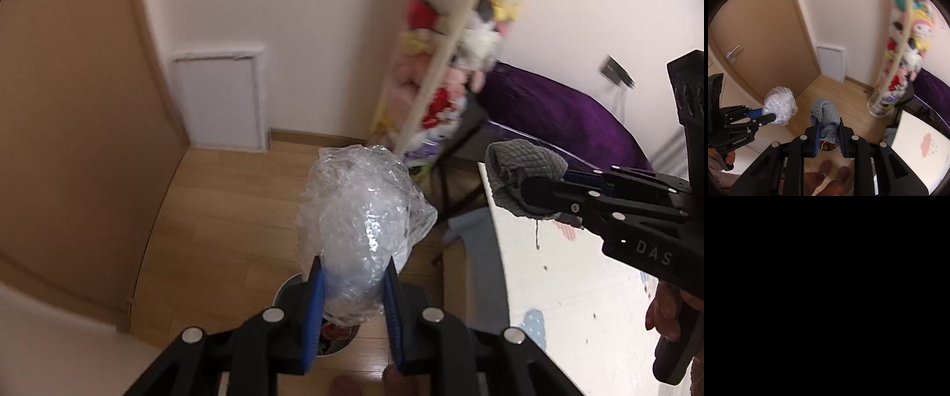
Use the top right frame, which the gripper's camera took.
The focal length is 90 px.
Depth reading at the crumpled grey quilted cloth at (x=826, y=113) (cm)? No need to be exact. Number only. 12
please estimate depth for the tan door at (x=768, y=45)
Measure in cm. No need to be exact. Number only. 59
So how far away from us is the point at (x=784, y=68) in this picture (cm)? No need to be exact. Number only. 86
